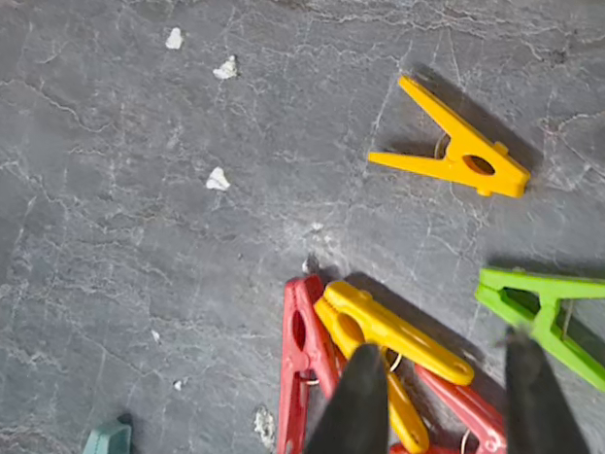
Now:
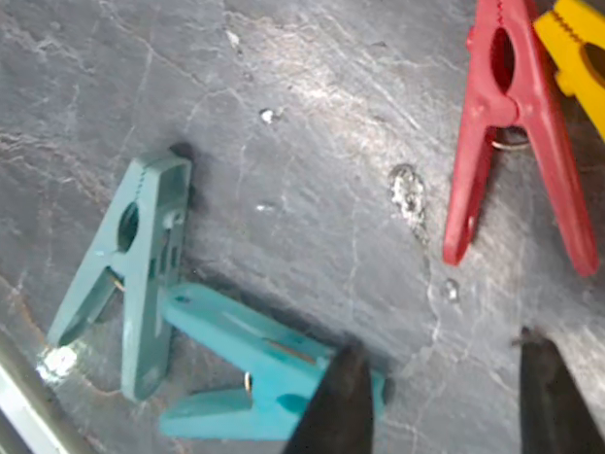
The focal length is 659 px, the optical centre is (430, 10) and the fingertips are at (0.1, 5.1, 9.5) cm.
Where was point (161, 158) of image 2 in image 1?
[111, 427]
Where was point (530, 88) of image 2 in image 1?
[314, 345]
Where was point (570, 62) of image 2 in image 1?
[333, 326]
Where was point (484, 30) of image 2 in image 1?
[289, 313]
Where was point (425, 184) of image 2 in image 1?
[273, 415]
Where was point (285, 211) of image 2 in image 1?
[191, 451]
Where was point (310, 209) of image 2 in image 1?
[206, 446]
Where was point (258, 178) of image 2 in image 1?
[174, 430]
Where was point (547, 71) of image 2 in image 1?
[322, 333]
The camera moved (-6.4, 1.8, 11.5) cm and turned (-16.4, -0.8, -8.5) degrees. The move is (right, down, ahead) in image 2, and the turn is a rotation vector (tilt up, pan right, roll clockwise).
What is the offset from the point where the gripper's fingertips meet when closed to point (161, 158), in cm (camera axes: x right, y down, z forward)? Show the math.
In image 1: (111, 427)
Lens distortion: small
Corrected for the turn = (111, 427) rotated by (16.4, 0.8, 8.5) degrees = (119, 154)
Shift in x = 119 - 161 = -42 px
Pixels from centre = 119 - 430 = -311 px
Depth = (focal length × move right - pixels from centre × move ahead) / shift = (659 × (-6.4) - (-311) × 11.5) / (-42) = (-4217.6 - (-3576.5)) / (-42) = -641.1 / (-42) = 15.3 cm
Right of the camera ≈ -6.2 cm
Down from the camera ≈ 3.2 cm
Offset = (right, down, depth) - fingertips = (-6.2, 3.2, 15.3) - (0.1, 5.1, 9.5) = (-6.3, -1.9, 5.8) cm
Between the fingers? no
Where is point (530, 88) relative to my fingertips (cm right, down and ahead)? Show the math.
In image 1: (314, 345)
Lens distortion: small
Corrected for the turn = (314, 345) rotated by (16.4, 0.8, 8.5) degrees = (303, 115)
Shift in x = 303 - 530 = -227 px
Pixels from centre = 303 - 430 = -127 px
Depth = (focal length × move right - pixels from centre × move ahead) / shift = (659 × (-6.4) - (-127) × 11.5) / (-227) = (-4217.6 - (-1460.5)) / (-227) = -2757.1 / (-227) = 12.1 cm
Right of the camera ≈ 1.9 cm
Down from the camera ≈ 1.3 cm
Offset = (right, down, depth) - fingertips = (1.9, 1.3, 12.1) - (0.1, 5.1, 9.5) = (1.8, -3.8, 2.6) cm
Between the fingers? no
